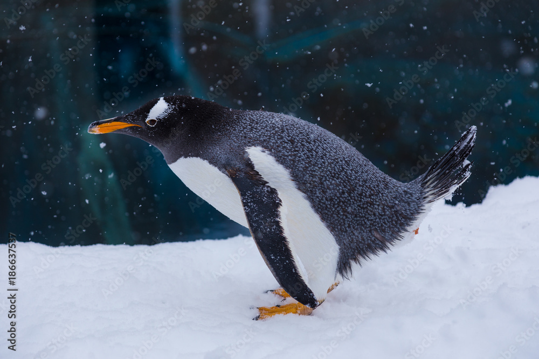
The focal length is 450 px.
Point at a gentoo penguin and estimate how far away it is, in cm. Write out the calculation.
Pixel: (292, 187)
Endpoints: (93, 122), (414, 230)
Size in the image = sqrt((414 - 93)^2 + (230 - 122)^2) = 339 px
Actual size: about 55.0 cm
Depth = focal length * actual size / size in the image = 450 * 55.0 / 339 = 73.0 cm
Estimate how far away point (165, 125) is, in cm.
77.3
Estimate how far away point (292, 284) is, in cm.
65.6
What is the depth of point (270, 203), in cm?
66.8
